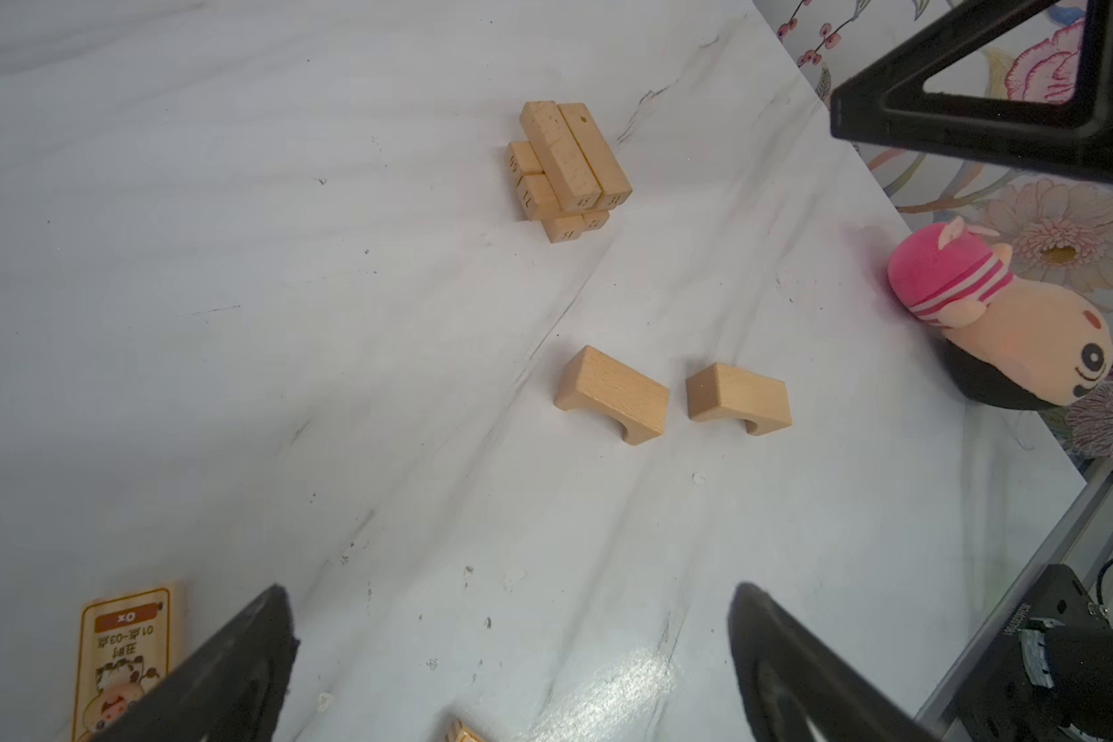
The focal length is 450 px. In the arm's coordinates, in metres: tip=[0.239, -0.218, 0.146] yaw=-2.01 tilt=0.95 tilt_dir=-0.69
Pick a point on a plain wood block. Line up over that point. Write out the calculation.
Plain wood block: pixel (556, 148)
Where the gripper would land: (413, 598)
Offset right in the image ≈ 0.065 m
Offset up in the image ≈ 0.247 m
Image right, in the arm's axes = (cos(yaw), sin(yaw)) = (cos(-2.01), sin(-2.01)) = (-0.425, -0.905)
Image up, in the arm's axes = (-sin(yaw), cos(yaw)) = (0.905, -0.425)
Move = offset right · image right + offset up · image up = 0.065 · (-0.425, -0.905) + 0.247 · (0.905, -0.425) = (0.196, -0.164) m
New position = tip + move = (0.239, -0.218) + (0.196, -0.164) = (0.435, -0.382) m
Length of the move = √(0.196² + (-0.164)²) = 0.256 m
Lined up already (within 0.02 m)? 0.256 ≥ 0.02, so no
